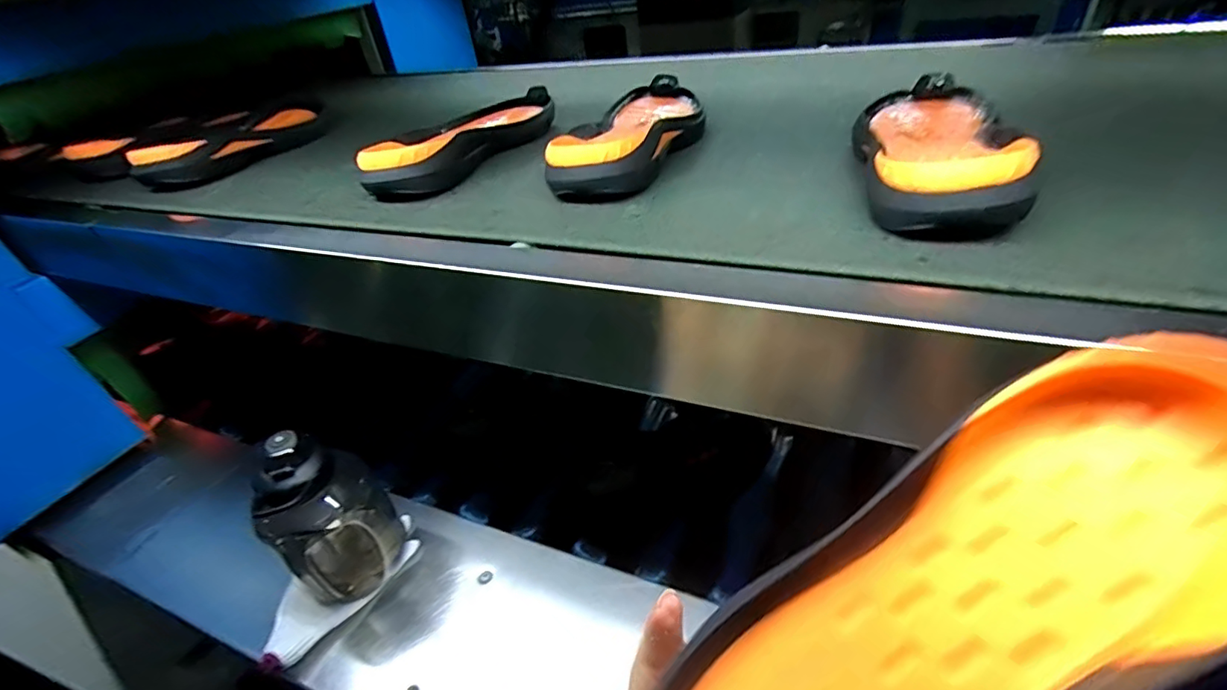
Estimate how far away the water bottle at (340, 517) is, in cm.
61.7
